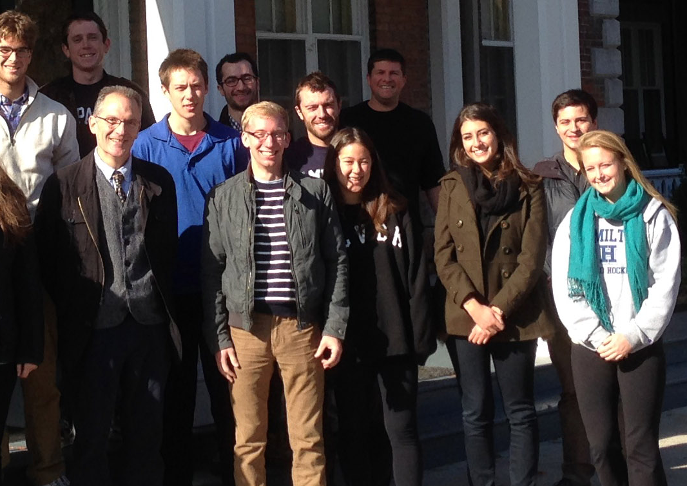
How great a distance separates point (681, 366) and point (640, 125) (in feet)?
46.9

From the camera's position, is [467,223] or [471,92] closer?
[467,223]

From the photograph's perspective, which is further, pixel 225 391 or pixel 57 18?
pixel 57 18

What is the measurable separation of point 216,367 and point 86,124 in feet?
3.97

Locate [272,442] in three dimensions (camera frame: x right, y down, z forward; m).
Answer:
(-0.32, 0.90, 6.88)

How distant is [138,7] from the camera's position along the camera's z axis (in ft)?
32.7

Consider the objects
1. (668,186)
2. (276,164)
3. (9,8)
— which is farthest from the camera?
(668,186)

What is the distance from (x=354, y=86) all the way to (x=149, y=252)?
6499 millimetres

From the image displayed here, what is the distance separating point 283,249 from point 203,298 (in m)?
0.39

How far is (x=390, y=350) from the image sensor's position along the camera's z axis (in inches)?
241

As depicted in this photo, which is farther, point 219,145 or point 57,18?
point 57,18

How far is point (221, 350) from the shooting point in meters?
5.92

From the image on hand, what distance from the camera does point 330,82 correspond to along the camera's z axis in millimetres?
6150

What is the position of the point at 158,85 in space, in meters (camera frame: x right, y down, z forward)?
(-0.86, -0.74, 7.02)

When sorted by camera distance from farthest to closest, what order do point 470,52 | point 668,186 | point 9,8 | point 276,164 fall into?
point 668,186 > point 470,52 > point 9,8 > point 276,164

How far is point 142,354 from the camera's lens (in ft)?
19.1

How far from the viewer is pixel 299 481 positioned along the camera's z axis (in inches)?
241

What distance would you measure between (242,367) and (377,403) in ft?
2.26

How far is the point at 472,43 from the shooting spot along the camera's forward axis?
12705 mm

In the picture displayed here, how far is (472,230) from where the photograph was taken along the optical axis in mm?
6332

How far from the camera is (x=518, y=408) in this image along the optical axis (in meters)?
6.41

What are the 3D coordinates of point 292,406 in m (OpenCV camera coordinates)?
(-0.20, 0.65, 6.02)

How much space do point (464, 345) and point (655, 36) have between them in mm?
19361
